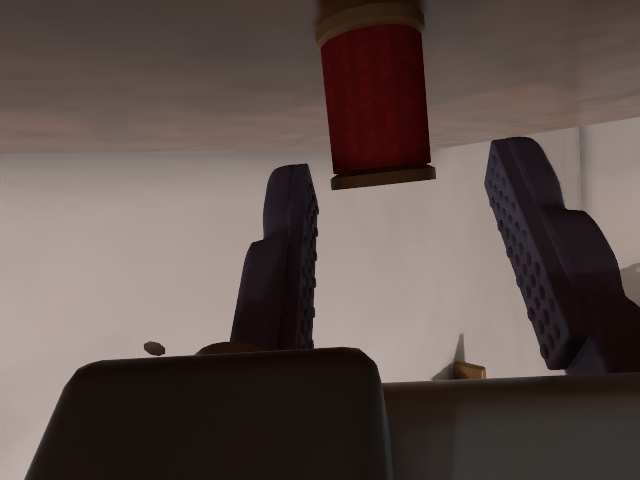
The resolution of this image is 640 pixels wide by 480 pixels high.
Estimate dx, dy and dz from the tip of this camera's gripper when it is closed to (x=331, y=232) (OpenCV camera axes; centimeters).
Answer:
(1.4, 0.8, 35.4)

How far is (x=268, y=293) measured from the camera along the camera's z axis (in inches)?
3.33

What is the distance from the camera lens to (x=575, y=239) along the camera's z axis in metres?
0.080

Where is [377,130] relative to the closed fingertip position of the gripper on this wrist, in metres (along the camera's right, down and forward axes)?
(0.015, -0.011, -0.017)

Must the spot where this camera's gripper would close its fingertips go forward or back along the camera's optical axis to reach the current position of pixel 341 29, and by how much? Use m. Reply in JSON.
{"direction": "back", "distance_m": 0.018}

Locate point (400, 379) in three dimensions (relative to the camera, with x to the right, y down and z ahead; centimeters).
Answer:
(11.3, 19.5, 57.6)

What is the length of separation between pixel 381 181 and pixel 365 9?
40mm

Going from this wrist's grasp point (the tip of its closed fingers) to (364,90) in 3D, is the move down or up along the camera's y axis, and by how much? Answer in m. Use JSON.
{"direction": "up", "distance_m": 0.020}

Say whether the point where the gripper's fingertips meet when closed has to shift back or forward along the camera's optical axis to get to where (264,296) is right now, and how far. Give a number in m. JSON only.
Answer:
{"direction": "back", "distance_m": 0.033}

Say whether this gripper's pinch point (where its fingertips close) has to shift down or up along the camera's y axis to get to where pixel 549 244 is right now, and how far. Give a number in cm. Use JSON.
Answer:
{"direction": "down", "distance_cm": 1.7}

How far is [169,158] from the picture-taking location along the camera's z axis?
333 mm

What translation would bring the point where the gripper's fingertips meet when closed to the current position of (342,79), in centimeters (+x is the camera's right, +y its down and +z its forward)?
(0.7, -2.4, -1.5)

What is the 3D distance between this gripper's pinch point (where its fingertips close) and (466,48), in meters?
0.073

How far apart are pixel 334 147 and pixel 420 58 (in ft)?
0.102

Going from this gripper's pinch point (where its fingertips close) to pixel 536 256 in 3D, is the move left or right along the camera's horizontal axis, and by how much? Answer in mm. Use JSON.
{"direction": "right", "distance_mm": 44}

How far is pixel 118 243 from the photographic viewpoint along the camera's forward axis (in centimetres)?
30.6

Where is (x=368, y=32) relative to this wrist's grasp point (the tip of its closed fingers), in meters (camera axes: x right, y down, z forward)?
(0.013, -0.033, -0.020)

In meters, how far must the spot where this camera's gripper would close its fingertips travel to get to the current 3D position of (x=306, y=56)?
0.043

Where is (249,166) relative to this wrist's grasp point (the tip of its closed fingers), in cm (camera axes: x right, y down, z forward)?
(-6.6, -5.4, 27.2)

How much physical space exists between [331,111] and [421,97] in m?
0.023
